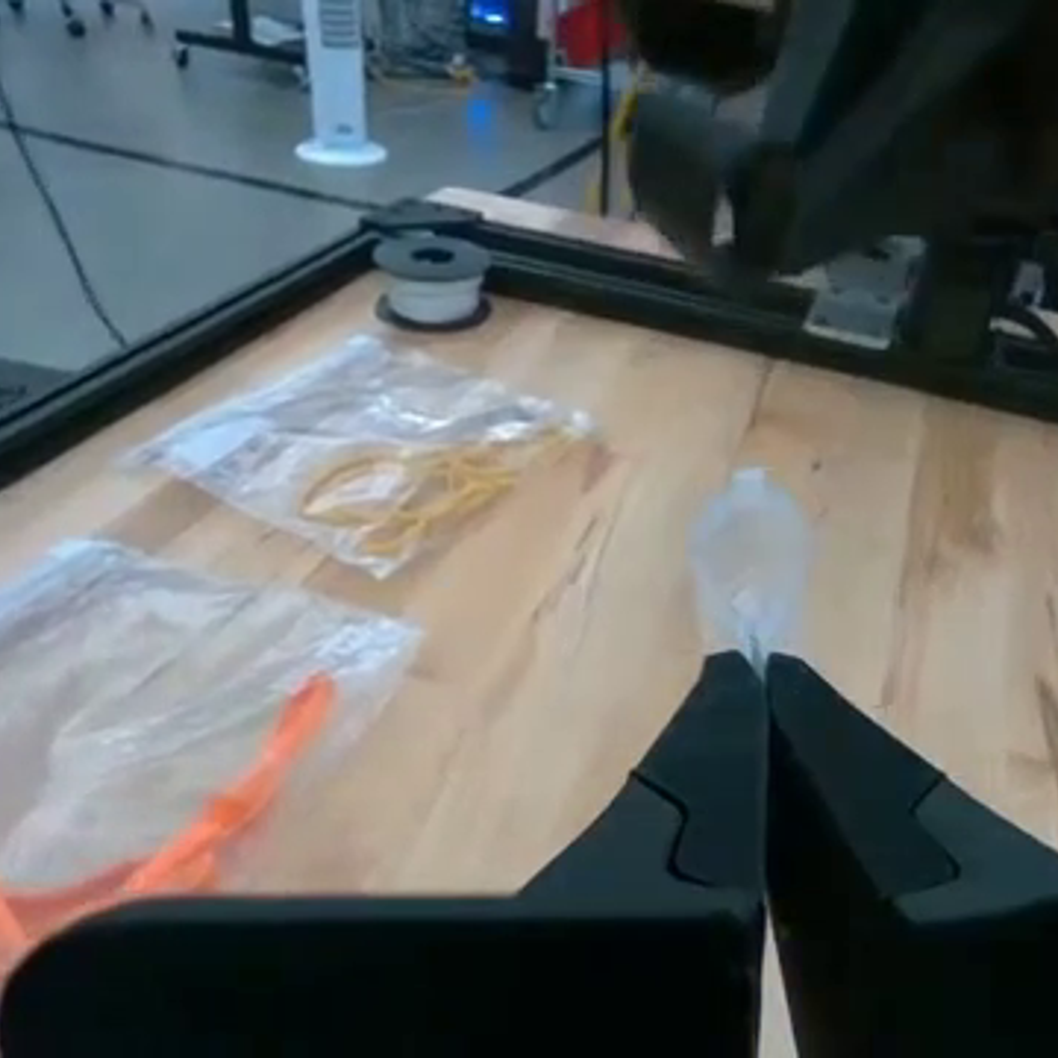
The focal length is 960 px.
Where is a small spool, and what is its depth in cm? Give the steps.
Position in the image: (436, 265)
Endpoints: (389, 283), (480, 283)
Apparent span = 480 − 389 = 91 px
Real span ≈ 5.2 cm
Distance from the camera = focal length × real span / apparent span = 960 × 5.2 / 91 = 54.9 cm
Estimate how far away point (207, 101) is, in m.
3.77
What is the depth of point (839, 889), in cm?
7.0
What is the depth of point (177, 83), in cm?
391.7
